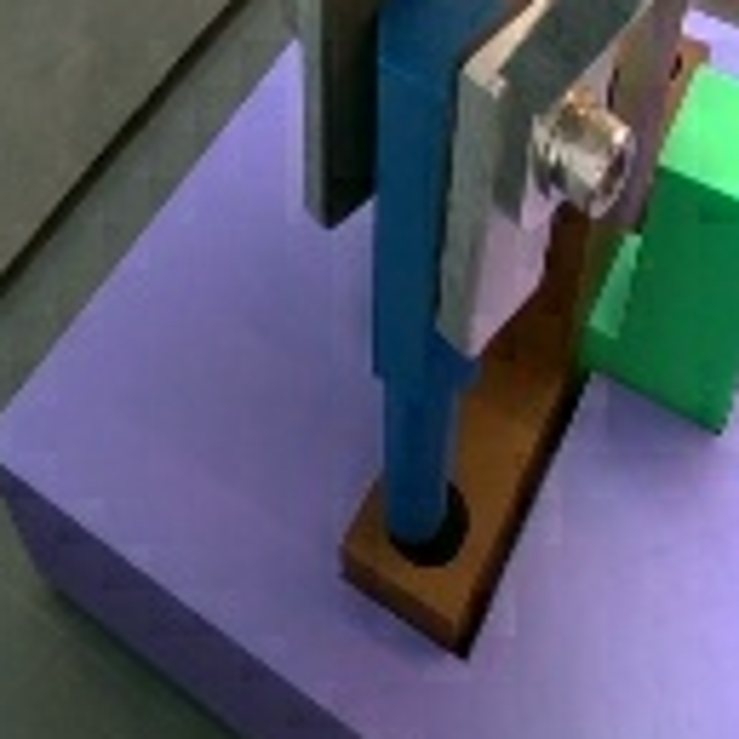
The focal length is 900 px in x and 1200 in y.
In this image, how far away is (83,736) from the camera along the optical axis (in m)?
0.249

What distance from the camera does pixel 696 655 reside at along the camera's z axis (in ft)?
0.654

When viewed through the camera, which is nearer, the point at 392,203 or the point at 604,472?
the point at 392,203

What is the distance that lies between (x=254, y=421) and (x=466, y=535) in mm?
62

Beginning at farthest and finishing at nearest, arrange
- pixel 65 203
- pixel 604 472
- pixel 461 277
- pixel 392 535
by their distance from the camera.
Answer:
pixel 65 203 → pixel 604 472 → pixel 392 535 → pixel 461 277

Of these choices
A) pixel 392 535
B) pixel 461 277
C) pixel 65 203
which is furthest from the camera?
pixel 65 203

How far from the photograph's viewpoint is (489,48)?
0.405ft

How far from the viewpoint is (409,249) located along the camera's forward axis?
0.146 metres

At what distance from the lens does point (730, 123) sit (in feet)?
0.668

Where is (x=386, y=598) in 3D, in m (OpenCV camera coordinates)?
(0.004, 0.039, 0.204)

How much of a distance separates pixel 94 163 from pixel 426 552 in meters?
0.224

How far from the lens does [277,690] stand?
20.7cm

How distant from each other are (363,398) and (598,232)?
6.9 cm

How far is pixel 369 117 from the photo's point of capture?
0.485 feet

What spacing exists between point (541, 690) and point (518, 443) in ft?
0.147

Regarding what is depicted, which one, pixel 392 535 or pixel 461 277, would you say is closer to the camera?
pixel 461 277

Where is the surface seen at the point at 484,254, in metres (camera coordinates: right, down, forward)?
(0.017, -0.013, 0.134)

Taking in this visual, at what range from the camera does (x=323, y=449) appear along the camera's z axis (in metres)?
0.229

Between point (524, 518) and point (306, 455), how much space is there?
0.195 ft

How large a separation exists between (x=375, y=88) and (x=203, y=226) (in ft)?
0.439

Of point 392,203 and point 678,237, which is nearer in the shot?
point 392,203

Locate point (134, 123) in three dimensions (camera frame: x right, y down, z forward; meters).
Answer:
(-0.099, -0.077, 0.379)

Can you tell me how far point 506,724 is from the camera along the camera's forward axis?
0.193 metres
